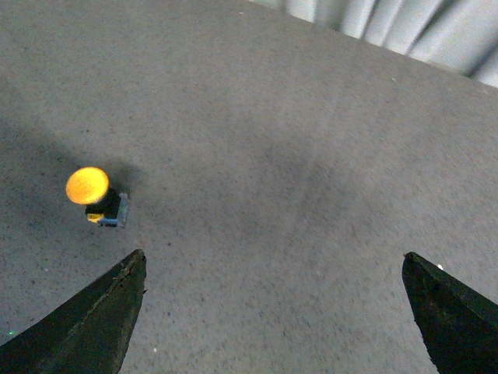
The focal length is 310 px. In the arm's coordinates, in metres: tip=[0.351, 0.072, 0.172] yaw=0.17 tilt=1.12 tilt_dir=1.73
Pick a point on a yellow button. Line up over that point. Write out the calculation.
Yellow button: pixel (87, 186)
Spot straight below the gripper: (245, 351)
Offset right in the image ≈ -0.154 m
Offset up in the image ≈ 0.126 m
Image right, in the arm's axes = (cos(yaw), sin(yaw)) = (cos(0.17), sin(0.17)) = (0.986, 0.169)
Image up, in the arm's axes = (-sin(yaw), cos(yaw)) = (-0.169, 0.986)
Move = offset right × image right + offset up × image up = -0.154 × (0.986, 0.169) + 0.126 × (-0.169, 0.986) = (-0.173, 0.098) m
Target = tip + move = (0.351, 0.072) + (-0.173, 0.098) = (0.178, 0.170) m
Length of the move = √((-0.173)² + 0.098²) = 0.199 m
Lined up already (within 0.02 m)? 0.199 ≥ 0.02, so no
